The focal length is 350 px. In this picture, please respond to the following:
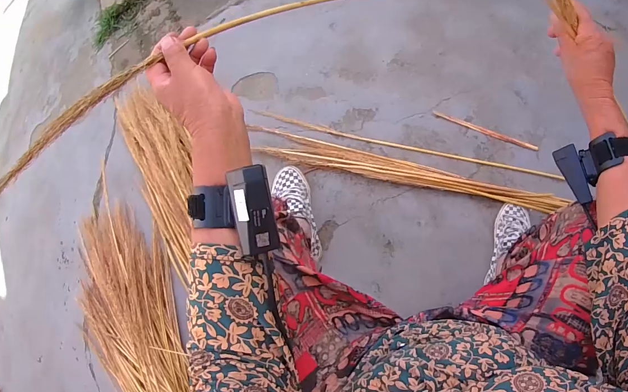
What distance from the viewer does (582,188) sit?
29.0 cm

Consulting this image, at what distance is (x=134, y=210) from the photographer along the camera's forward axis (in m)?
0.91

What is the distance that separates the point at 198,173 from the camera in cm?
28.8

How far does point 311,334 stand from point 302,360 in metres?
0.03

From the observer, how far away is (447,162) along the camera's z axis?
2.533 feet

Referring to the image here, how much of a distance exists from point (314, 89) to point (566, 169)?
2.273 ft

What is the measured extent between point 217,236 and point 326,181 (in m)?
0.56

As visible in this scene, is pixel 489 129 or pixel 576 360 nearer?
pixel 576 360

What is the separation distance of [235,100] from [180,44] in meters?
0.09

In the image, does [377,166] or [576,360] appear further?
[377,166]

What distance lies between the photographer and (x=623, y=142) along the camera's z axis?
237 millimetres

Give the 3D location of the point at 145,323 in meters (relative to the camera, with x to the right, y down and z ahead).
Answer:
(-0.437, 0.299, 0.747)

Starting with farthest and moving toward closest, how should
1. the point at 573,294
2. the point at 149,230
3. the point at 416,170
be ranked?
the point at 149,230, the point at 416,170, the point at 573,294

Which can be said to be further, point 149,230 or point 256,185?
point 149,230

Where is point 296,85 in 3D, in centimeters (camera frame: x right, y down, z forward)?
(-5.6, -29.6, 90.1)

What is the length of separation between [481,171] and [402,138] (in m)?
0.21

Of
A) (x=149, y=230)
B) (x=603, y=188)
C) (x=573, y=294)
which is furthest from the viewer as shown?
(x=149, y=230)

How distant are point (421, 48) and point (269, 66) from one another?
42.9cm

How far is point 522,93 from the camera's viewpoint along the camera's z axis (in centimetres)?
79.1

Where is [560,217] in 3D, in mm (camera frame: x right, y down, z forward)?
(317, 24, 364)

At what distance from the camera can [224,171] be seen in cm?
28.8

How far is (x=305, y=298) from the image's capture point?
37.6cm

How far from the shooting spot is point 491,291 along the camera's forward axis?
41.9 cm
